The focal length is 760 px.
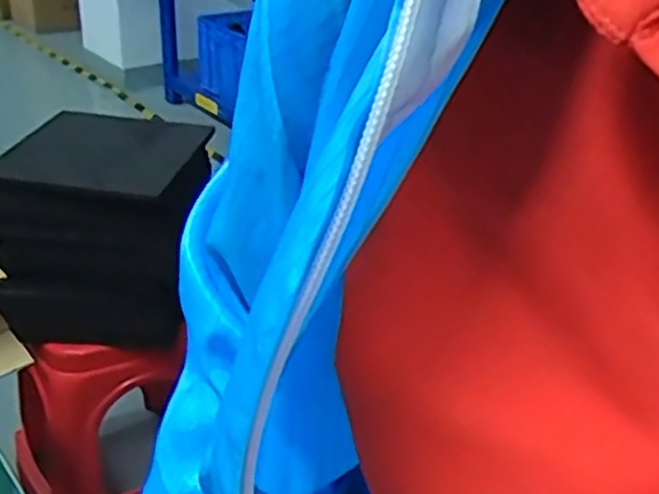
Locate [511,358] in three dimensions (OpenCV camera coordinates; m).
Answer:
(0.039, 0.024, 0.162)

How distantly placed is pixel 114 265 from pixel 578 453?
0.946 meters

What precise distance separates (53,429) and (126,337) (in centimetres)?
18.6

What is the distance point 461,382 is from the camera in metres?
0.168

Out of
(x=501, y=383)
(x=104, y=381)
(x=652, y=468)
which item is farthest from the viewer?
(x=104, y=381)

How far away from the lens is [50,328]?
1056 mm

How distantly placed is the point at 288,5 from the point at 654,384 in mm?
144

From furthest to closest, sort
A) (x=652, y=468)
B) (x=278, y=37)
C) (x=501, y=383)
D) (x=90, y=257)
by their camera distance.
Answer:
(x=90, y=257), (x=278, y=37), (x=501, y=383), (x=652, y=468)

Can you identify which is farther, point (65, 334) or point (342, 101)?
point (65, 334)

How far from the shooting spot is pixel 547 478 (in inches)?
6.12

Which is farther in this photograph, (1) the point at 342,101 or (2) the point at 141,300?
(2) the point at 141,300

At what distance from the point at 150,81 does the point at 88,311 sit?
1.902 m

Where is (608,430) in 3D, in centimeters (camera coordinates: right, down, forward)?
(5.4, 3.6, 14.8)

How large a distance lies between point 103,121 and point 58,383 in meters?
0.384

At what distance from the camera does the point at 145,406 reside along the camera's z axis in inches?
58.95

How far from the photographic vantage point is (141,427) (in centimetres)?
149.9

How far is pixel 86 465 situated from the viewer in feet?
3.943

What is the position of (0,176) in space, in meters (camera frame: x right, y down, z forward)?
(-0.405, -0.087, 0.948)

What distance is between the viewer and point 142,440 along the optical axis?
151.9cm

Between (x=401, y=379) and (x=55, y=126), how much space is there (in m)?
0.998

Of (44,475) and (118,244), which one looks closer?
(118,244)

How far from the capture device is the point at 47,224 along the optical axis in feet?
3.134

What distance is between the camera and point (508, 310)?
0.164 meters
